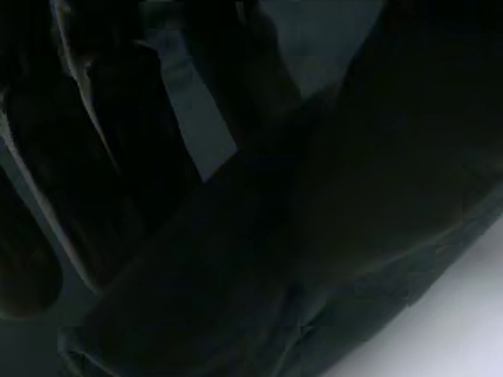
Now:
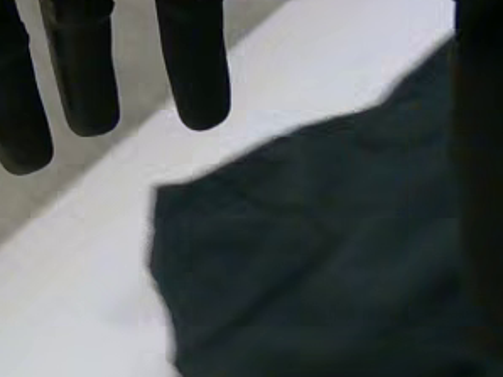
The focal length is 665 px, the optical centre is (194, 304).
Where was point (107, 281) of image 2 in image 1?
out of view
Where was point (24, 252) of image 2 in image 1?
out of view
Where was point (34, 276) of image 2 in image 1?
out of view
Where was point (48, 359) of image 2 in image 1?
out of view
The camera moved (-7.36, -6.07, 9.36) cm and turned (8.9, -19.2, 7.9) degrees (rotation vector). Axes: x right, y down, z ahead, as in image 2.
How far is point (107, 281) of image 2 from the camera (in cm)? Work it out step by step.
In image 1: out of view, so can't triangulate
Depth by eye: about 51.3 cm
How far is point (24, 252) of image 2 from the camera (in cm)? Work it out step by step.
In image 1: out of view, so can't triangulate
Depth by eye: about 63.5 cm
